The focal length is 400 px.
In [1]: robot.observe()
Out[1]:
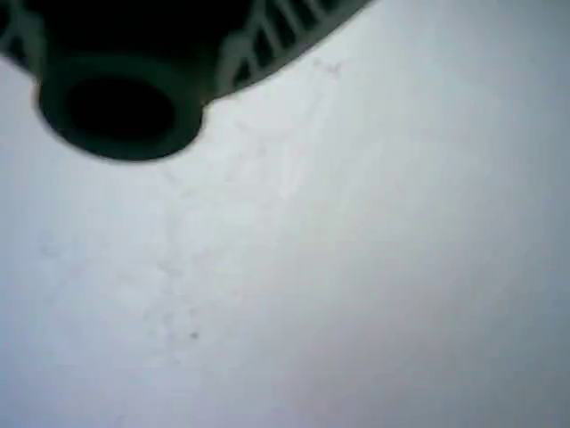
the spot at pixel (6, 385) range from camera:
23 cm
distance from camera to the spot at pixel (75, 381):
24 cm
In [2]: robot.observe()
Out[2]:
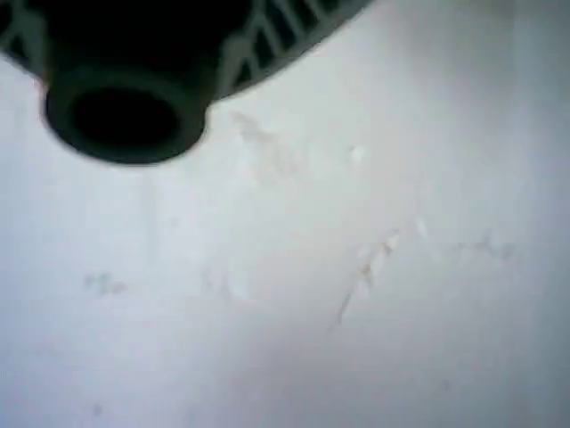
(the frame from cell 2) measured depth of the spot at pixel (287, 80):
21 cm
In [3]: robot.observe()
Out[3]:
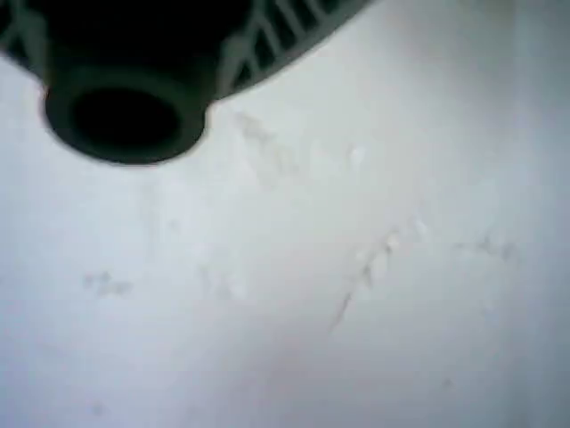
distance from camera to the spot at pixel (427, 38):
22 cm
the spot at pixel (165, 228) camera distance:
22 cm
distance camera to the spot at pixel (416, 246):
24 cm
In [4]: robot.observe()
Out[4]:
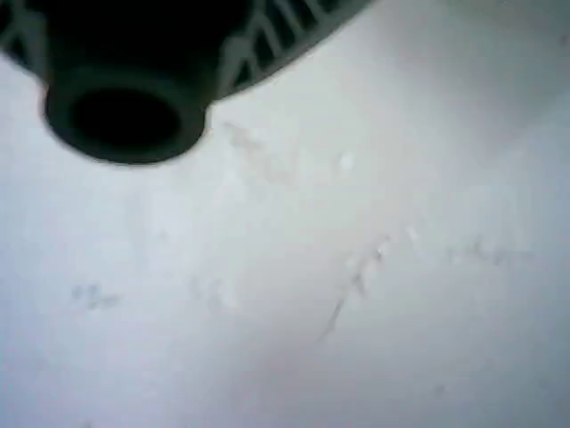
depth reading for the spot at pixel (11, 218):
20 cm
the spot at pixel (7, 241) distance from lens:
21 cm
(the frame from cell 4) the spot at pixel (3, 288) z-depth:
21 cm
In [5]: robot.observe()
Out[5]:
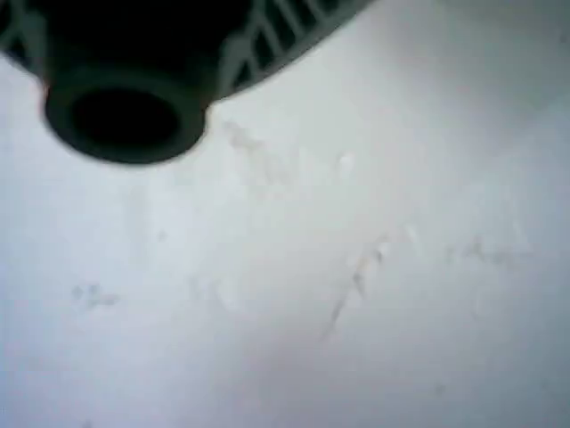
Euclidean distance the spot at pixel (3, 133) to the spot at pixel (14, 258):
6 cm
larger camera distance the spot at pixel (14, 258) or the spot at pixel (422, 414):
the spot at pixel (422, 414)
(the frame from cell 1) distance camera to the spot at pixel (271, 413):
27 cm
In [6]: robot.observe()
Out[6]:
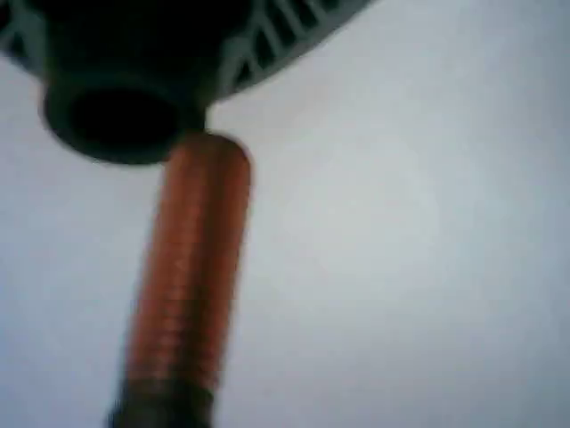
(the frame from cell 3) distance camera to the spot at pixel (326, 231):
23 cm
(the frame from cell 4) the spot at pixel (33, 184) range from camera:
20 cm
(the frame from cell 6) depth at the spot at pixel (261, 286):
26 cm
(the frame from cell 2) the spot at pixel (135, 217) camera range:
21 cm
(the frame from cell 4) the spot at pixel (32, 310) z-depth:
21 cm
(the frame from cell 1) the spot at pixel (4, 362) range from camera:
24 cm
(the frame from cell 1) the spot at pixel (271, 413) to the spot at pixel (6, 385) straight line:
16 cm
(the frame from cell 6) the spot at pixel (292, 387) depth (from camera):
23 cm
